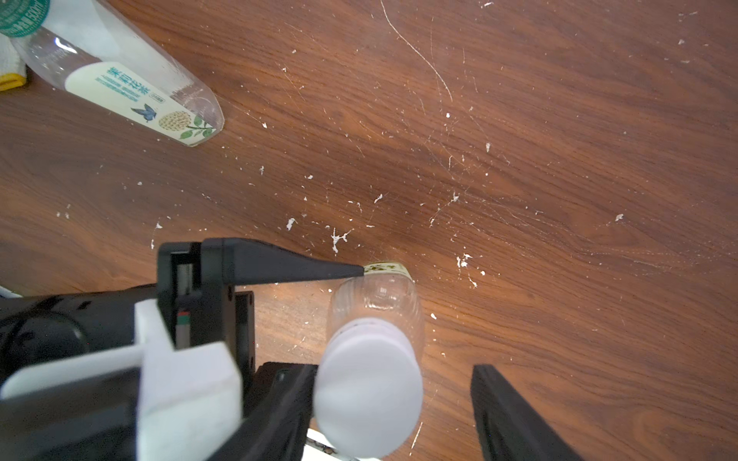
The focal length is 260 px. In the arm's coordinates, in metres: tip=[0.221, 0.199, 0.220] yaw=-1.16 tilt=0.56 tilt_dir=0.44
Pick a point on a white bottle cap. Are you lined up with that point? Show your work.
White bottle cap: at (367, 392)
Where the gripper would land: (383, 379)
Gap right in the image ≈ -0.004 m
Gap up in the image ≈ 0.000 m
Image right, in the arm's axes = (cos(yaw), sin(yaw)) = (cos(-1.16), sin(-1.16)) = (0.399, -0.917)
Image up, in the arm's axes = (-sin(yaw), cos(yaw)) = (0.917, 0.399)
Move = gap right × image right + gap up × image up = -0.004 × (0.399, -0.917) + 0.000 × (0.917, 0.399) = (-0.002, 0.004) m
New position = tip + move = (0.221, 0.199) + (-0.002, 0.004) = (0.219, 0.203) m
Length of the move = √((-0.002)² + 0.004²) = 0.004 m
Lined up (within 0.02 m)? 0.004 < 0.02, so yes
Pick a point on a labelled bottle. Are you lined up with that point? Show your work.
Labelled bottle: at (78, 43)
Where the gripper would land: (383, 379)
Gap right in the image ≈ -0.211 m
Gap up in the image ≈ 0.177 m
Image right, in the arm's axes = (cos(yaw), sin(yaw)) = (cos(-1.16), sin(-1.16)) = (0.399, -0.917)
Image up, in the arm's axes = (-sin(yaw), cos(yaw)) = (0.917, 0.399)
Move = gap right × image right + gap up × image up = -0.211 × (0.399, -0.917) + 0.177 × (0.917, 0.399) = (0.078, 0.264) m
New position = tip + move = (0.221, 0.199) + (0.078, 0.264) = (0.299, 0.463) m
Length of the move = √(0.078² + 0.264²) = 0.275 m
Lined up (within 0.02 m)? 0.275 ≥ 0.02, so no
